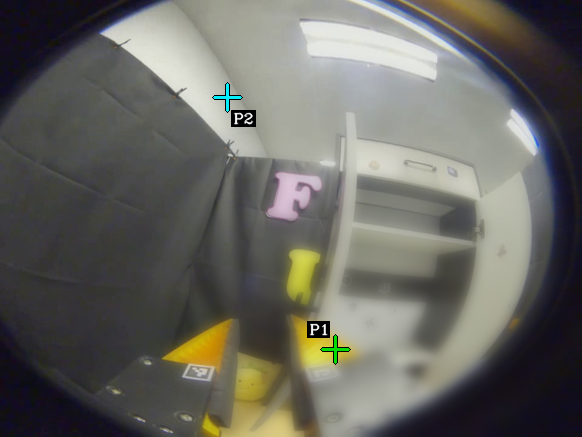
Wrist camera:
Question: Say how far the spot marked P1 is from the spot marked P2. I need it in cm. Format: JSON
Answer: {"result_cm": 226}

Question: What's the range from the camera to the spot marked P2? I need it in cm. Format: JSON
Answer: {"result_cm": 160}

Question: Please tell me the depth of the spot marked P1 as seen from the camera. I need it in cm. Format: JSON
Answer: {"result_cm": 8}

